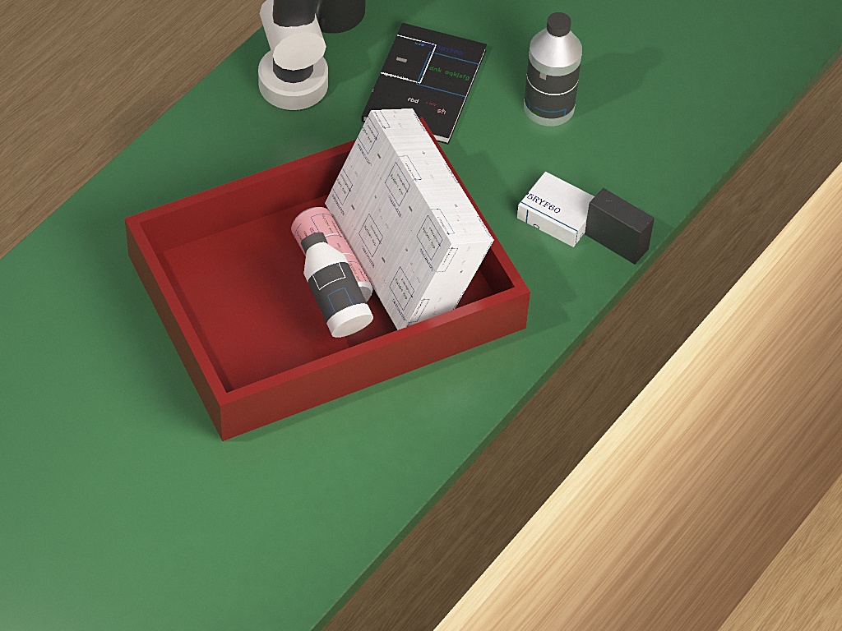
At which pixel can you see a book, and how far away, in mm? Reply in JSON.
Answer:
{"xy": [427, 77], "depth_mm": 3102}

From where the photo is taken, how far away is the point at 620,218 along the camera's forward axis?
2907 mm

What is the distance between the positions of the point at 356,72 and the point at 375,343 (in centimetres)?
49.7

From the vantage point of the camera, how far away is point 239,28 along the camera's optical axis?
13.974ft

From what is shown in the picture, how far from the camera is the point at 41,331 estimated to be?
2858mm

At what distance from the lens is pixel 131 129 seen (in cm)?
411.2

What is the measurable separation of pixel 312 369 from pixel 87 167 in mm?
1420

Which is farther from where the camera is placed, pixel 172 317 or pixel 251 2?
pixel 251 2

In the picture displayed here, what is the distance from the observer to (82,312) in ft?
9.44

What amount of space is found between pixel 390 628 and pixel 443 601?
93 millimetres

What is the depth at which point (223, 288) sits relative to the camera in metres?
2.90

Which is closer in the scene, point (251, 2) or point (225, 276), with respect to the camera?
point (225, 276)

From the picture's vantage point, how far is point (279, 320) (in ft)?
9.44

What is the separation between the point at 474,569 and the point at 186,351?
0.97 metres

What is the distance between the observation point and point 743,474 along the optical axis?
3114 mm

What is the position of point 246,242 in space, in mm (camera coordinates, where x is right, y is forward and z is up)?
(-217, 2945, 90)

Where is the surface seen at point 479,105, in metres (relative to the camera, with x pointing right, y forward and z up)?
(0.077, 3.094, 0.275)
